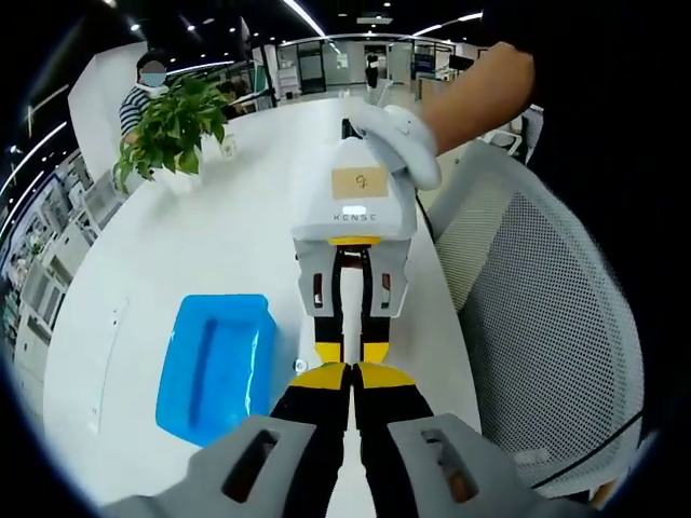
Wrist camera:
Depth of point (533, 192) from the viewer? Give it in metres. Maybe 0.196 m.
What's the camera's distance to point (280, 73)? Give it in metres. 4.257 m, roughly.
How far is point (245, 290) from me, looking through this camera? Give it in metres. Point (245, 290) sits about 0.296 m away.
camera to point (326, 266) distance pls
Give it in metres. Roughly 0.168 m.
